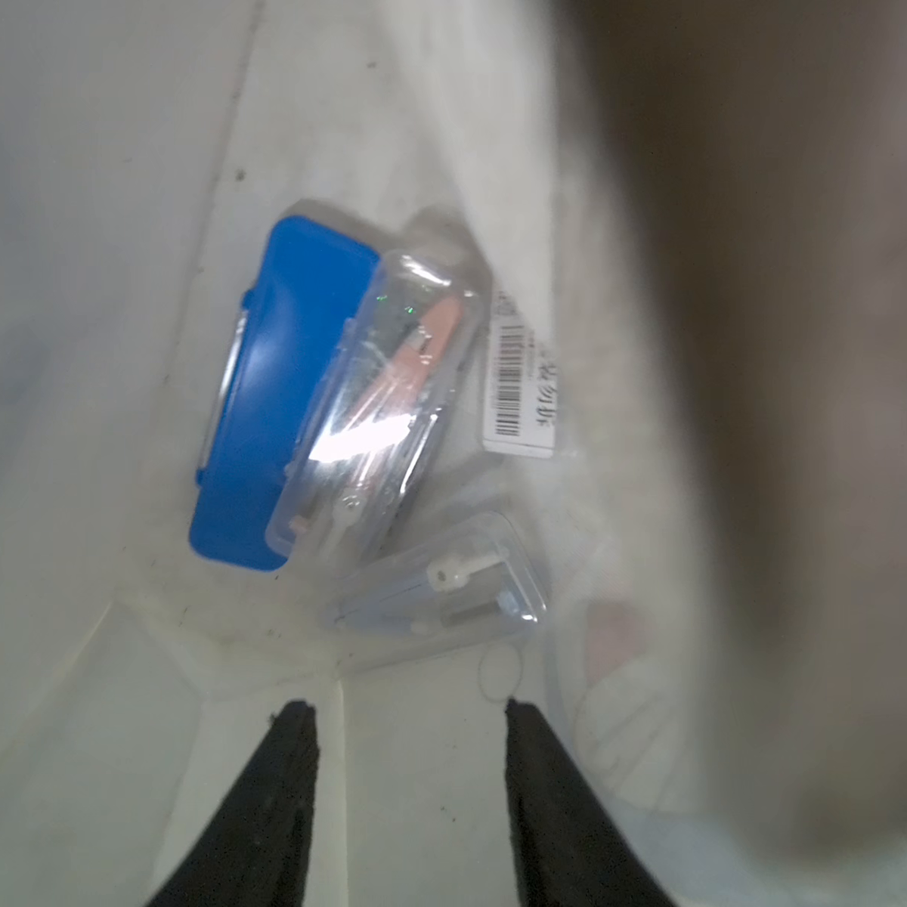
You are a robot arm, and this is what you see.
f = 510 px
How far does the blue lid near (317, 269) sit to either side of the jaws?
3.8 cm left, approximately.
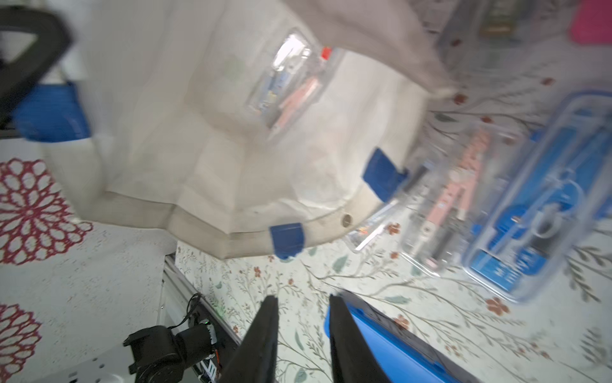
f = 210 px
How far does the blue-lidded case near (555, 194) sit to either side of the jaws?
19.4 cm right, approximately.
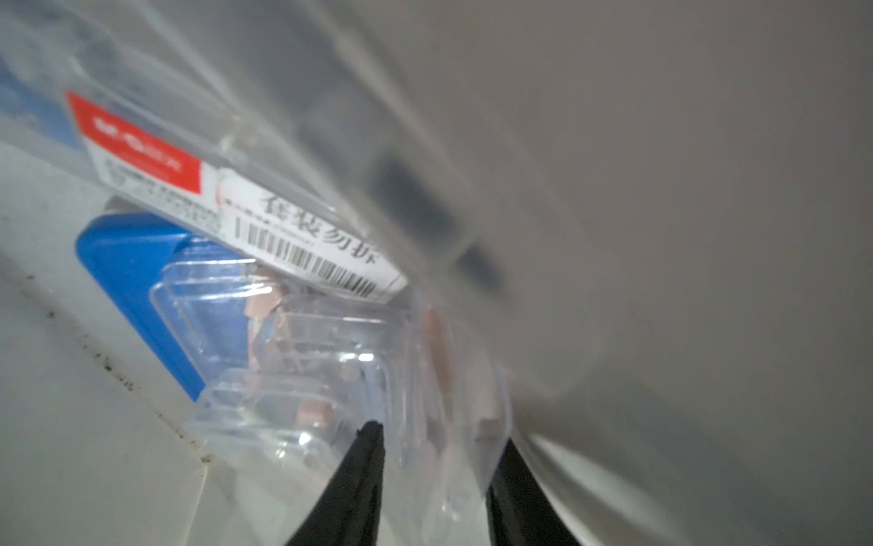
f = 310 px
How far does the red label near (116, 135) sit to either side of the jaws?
6.2 cm left, approximately.
